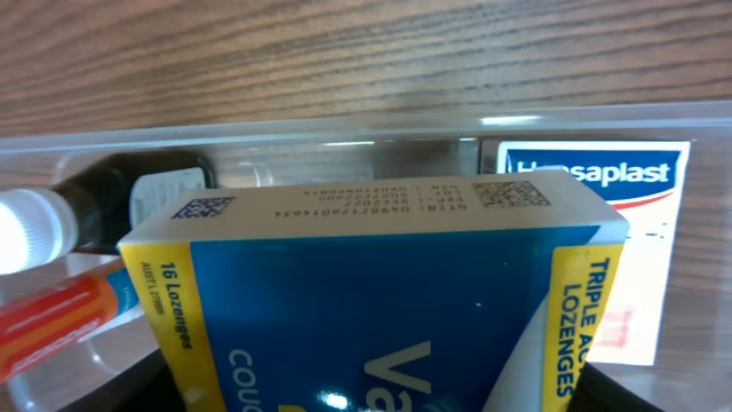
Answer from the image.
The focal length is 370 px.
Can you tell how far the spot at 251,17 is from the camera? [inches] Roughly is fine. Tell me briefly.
9 inches.

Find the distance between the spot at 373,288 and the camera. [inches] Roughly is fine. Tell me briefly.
It's 2 inches away.

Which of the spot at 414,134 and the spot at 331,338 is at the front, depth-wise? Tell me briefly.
The closer one is the spot at 331,338.

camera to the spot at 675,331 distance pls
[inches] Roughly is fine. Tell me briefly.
I'd estimate 8 inches.

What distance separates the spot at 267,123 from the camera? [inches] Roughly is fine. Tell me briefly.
9 inches or so.

